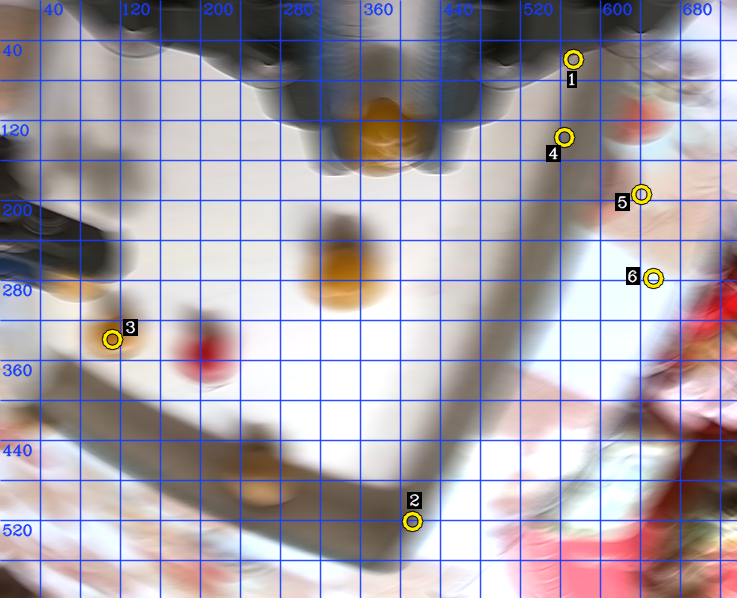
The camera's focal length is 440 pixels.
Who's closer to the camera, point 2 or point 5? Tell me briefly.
That's point 5.
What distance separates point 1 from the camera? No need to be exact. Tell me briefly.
It's roughly 0.12 meters from the lens.
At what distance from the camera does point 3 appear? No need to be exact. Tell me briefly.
Around 0.17 meters.
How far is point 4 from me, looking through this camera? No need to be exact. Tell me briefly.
0.13 meters from the camera.
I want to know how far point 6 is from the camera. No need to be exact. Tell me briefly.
About 0.15 meters from the camera.
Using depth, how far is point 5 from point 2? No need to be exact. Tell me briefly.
It's about 0.16 meters.
